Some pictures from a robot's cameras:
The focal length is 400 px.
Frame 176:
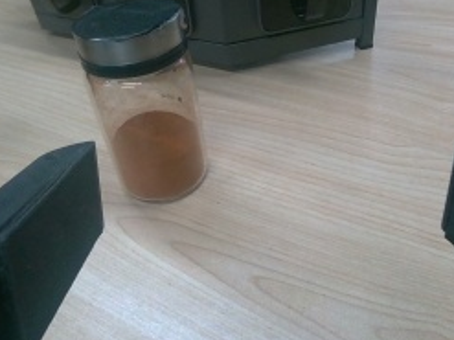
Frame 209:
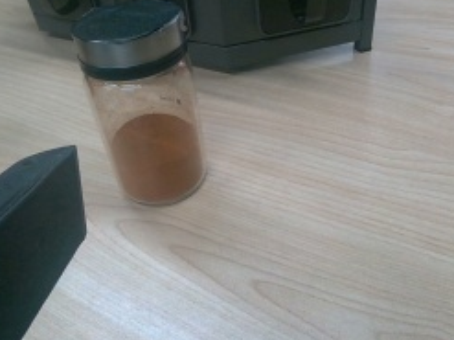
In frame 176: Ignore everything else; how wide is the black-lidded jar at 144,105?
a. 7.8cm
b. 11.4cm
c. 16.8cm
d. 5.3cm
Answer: d
